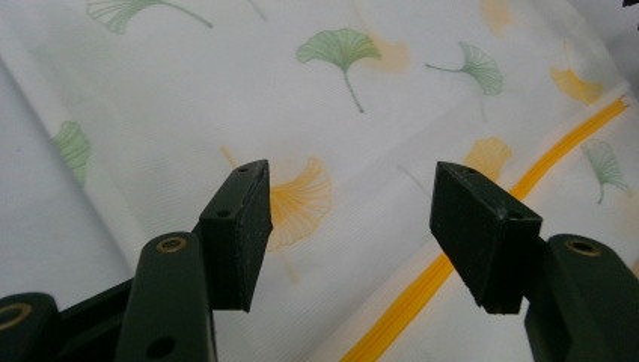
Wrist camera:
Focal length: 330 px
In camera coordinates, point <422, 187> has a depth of 0.20 metres.
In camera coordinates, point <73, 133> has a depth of 0.15 metres.
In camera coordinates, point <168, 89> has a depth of 0.17 metres.
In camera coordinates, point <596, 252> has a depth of 0.07 metres.
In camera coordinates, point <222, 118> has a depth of 0.17 metres.
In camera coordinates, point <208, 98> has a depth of 0.18 metres.
